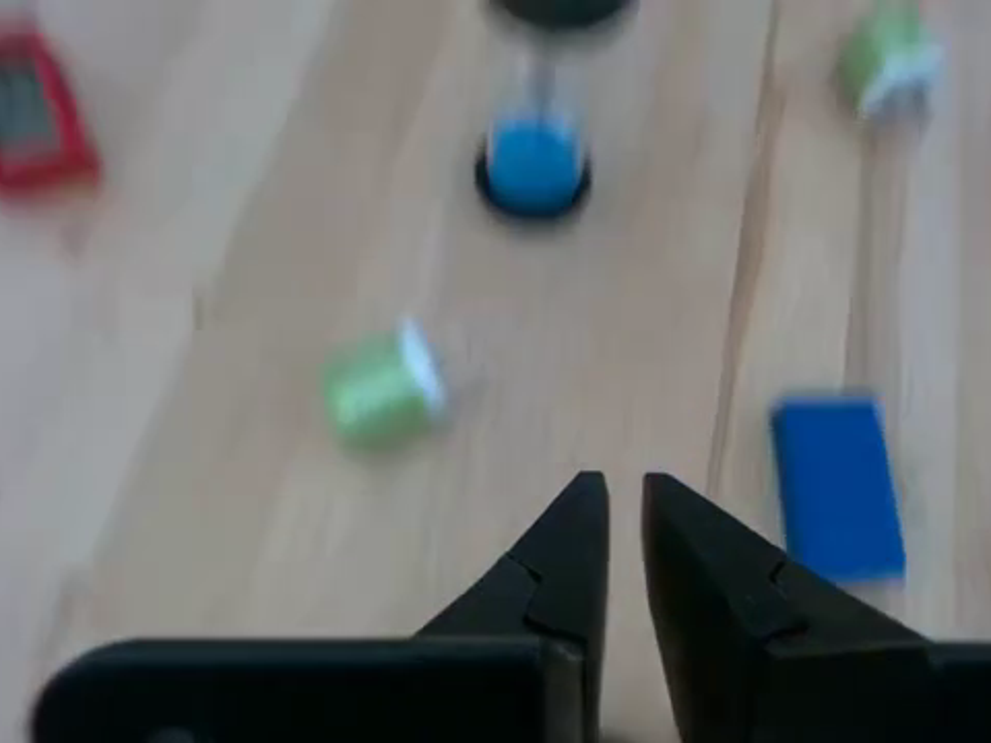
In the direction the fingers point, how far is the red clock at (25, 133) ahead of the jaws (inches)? 5.9
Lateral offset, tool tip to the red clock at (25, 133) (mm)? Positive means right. -199
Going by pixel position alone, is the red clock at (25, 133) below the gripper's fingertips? no
